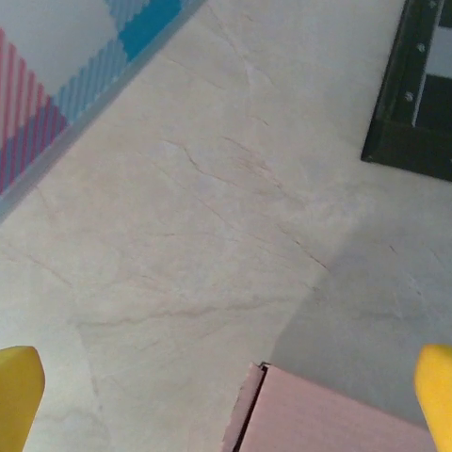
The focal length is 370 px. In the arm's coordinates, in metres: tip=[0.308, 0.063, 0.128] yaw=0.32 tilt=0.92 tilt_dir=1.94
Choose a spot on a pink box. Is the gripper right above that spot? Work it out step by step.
Pink box: at (344, 424)
Where the gripper would land: (237, 385)
Error right in the picture ≈ 0.043 m
Error up in the picture ≈ -0.015 m
Picture right, in the arm's axes = (cos(yaw), sin(yaw)) = (cos(0.32), sin(0.32)) = (0.949, 0.315)
Picture up, in the arm's axes = (-sin(yaw), cos(yaw)) = (-0.315, 0.949)
Move = error right × picture right + error up × picture up = 0.043 × (0.949, 0.315) + (-0.015) × (-0.315, 0.949) = (0.046, -0.001) m
Target = tip + move = (0.308, 0.063) + (0.046, -0.001) = (0.354, 0.062) m
Distance to move = √(0.046² + (-0.001)²) = 0.046 m
Lined up (within 0.02 m)? 0.046 ≥ 0.02, so no
